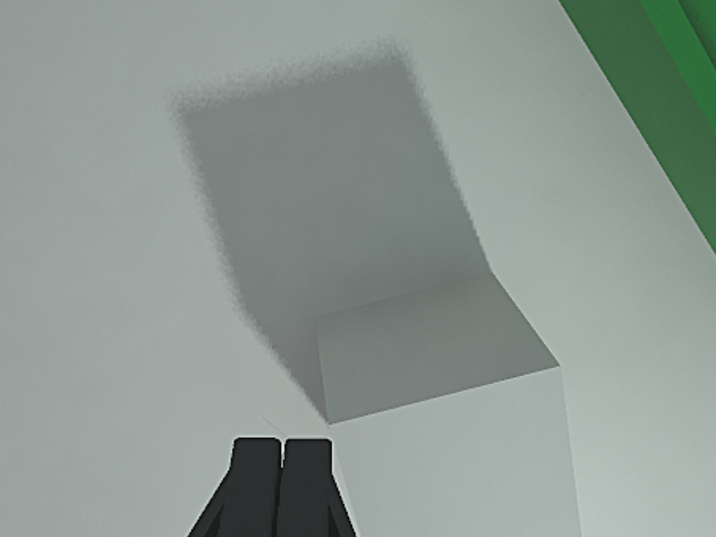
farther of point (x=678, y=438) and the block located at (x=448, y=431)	point (x=678, y=438)
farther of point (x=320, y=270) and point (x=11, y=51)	point (x=320, y=270)
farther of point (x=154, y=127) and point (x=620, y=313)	point (x=620, y=313)
